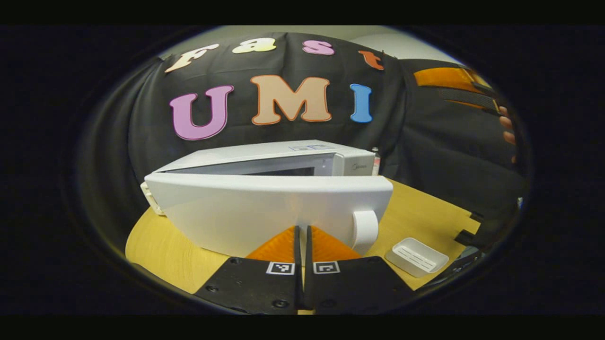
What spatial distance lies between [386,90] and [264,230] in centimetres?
100.7

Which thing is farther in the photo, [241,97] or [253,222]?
[241,97]

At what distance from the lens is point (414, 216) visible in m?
0.350

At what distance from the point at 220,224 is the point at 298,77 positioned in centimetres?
68.3

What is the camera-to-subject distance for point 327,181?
143mm

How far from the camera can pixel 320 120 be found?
674mm

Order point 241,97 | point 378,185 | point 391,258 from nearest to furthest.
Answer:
point 378,185, point 391,258, point 241,97

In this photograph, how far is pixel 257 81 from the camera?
51.2 cm

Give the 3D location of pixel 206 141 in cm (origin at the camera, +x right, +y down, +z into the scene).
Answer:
(-40.6, -14.3, 54.0)

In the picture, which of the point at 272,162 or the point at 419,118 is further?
the point at 419,118

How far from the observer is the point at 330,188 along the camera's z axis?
13.4 centimetres

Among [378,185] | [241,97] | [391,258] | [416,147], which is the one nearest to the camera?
[378,185]

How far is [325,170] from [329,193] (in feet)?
0.426

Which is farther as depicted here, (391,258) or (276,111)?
(276,111)

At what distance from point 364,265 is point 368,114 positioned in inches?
33.97

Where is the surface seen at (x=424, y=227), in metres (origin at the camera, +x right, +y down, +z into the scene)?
(0.343, 0.180, 0.291)

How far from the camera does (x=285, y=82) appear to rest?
21.76 inches

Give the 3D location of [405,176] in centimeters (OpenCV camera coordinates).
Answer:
(67.3, 4.3, 82.6)

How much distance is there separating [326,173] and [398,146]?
83.8 centimetres

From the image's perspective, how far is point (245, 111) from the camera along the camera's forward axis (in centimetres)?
55.1

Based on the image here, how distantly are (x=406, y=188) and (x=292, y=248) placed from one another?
2.138 feet

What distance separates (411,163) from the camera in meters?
0.769

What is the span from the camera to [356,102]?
68.9cm
